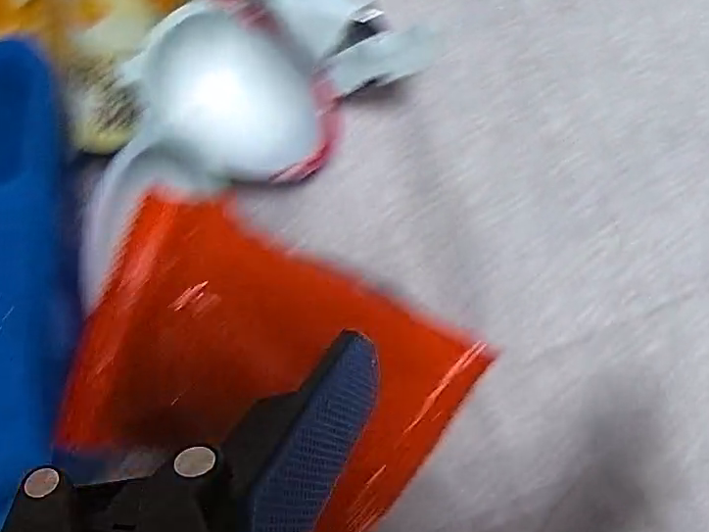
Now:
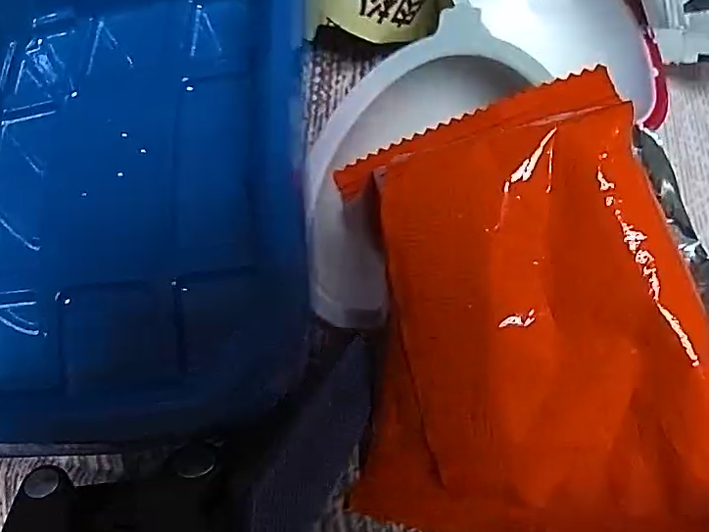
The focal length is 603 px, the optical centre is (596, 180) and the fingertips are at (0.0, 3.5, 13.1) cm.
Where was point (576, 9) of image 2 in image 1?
[259, 71]
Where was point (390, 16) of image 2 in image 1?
[114, 126]
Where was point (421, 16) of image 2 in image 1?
[136, 118]
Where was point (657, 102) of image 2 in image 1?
[324, 141]
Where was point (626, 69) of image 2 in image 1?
[297, 115]
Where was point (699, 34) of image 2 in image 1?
[357, 64]
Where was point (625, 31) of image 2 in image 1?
[294, 81]
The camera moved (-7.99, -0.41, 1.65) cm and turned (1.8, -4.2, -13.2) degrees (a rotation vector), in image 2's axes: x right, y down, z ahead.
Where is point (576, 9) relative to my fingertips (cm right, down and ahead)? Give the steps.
Match in image 1: (259, 71)
Lens distortion: too large to triangulate
Estimated depth: about 15.8 cm
Right of the camera = (x - centre x) * depth / focal length = (576 - 596) * 15.8 / 603 = -0.5 cm
Down from the camera = (y - centre y) * depth / focal length = (9 - 180) * 15.8 / 603 = -4.5 cm
From the fingertips = (right, down, depth) - fingertips = (-0.5, -4.5, 15.8) - (0.0, 3.5, 13.1) = (-0.5, -8.0, 2.7) cm
If I closed now, would that point be between the fingertips? no
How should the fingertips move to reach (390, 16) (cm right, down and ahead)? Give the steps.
Match in image 1: (114, 126)
Lens distortion: too large to triangulate
Estimated depth: about 13.8 cm
Right of the camera: about -5.1 cm
Down from the camera: about -4.0 cm
From the fingertips = (right, down, depth) - fingertips = (-5.1, -4.0, 13.8) - (0.0, 3.5, 13.1) = (-5.1, -7.5, 0.7) cm
If I closed now, would that point be between the fingertips? no
